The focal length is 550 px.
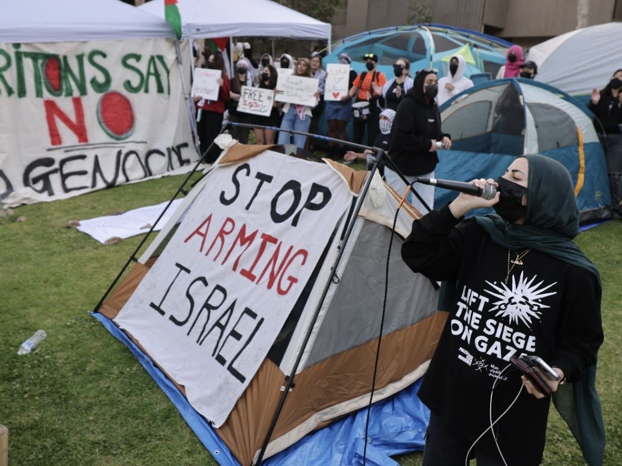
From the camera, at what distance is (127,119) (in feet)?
27.4

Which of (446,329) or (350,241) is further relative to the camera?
(350,241)

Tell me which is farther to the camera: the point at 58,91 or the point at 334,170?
the point at 58,91

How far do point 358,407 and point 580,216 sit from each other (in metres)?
4.72

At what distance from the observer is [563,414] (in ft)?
6.93

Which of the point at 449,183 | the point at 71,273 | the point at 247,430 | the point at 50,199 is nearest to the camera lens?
the point at 449,183

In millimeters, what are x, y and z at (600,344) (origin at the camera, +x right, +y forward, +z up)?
(1009, 1917, -388)

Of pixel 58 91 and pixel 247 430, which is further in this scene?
pixel 58 91

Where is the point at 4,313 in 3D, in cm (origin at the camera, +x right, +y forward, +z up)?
(-243, 435, -64)

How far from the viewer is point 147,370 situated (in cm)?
363

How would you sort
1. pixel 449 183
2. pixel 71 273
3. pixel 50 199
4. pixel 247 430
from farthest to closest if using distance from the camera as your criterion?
pixel 50 199 > pixel 71 273 > pixel 247 430 > pixel 449 183

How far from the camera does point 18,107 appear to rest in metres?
7.31

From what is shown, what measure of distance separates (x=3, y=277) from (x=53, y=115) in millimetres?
3377

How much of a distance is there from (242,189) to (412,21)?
19.7 meters

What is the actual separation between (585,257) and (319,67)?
8.49m

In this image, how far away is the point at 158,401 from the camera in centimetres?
337

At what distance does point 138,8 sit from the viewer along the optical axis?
385 inches

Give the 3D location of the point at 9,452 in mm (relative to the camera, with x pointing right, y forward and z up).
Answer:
(-1620, 2955, -1182)

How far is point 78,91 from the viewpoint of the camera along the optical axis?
780cm

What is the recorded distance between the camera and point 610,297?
4871mm

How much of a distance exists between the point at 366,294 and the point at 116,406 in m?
1.66

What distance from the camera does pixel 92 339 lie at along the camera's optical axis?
13.1 feet

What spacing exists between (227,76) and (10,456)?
23.4 feet
